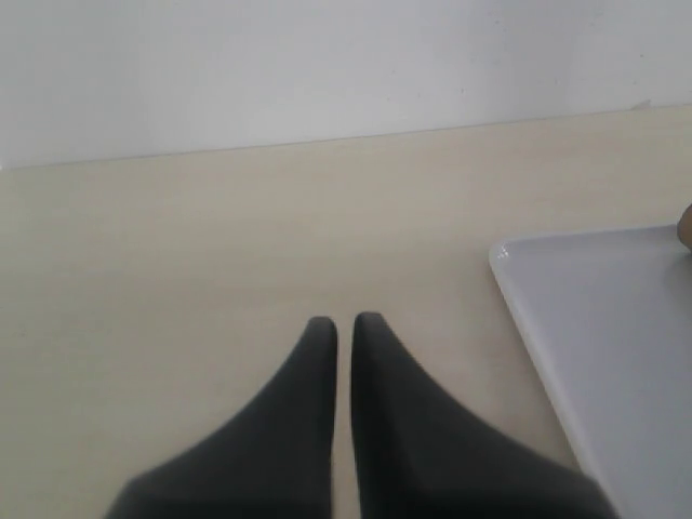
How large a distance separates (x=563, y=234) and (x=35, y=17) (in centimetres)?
56.4

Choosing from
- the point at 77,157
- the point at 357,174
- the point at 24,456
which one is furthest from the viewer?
the point at 77,157

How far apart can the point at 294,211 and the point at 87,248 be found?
0.653ft

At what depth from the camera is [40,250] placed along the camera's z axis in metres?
0.515

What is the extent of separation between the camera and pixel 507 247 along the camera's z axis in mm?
442

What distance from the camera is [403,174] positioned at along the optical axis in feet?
1.878

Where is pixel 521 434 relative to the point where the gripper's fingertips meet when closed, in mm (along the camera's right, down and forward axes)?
(99, 81, 185)

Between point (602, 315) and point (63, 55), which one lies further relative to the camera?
point (63, 55)

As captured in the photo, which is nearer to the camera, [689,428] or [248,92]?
[689,428]

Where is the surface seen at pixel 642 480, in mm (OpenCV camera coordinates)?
(154, 126, 276)

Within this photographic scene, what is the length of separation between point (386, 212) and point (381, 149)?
140 mm

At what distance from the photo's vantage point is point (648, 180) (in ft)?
1.691

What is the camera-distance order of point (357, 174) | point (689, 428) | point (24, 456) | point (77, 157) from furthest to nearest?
point (77, 157) > point (357, 174) > point (24, 456) > point (689, 428)

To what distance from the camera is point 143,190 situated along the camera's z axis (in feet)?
1.962

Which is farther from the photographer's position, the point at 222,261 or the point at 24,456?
the point at 222,261

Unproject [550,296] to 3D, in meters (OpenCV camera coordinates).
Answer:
(0.152, 0.045, 0.394)

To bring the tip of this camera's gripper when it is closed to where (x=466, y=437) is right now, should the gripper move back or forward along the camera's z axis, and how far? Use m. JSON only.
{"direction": "back", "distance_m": 0.051}

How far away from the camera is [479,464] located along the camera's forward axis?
61 mm

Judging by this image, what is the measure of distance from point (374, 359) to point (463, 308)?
31.3 centimetres

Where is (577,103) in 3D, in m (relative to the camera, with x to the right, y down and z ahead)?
(0.280, -0.158, 0.643)

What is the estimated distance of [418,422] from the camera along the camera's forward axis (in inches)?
2.87

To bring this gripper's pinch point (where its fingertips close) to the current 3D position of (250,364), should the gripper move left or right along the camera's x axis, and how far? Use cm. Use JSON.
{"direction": "left", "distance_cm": 6.6}

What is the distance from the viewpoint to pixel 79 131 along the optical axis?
0.638 metres

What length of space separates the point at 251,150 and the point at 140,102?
0.137m

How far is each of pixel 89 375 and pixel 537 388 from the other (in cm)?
30.0

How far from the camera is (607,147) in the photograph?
22.73 inches

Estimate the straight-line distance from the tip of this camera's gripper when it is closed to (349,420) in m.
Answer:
0.228
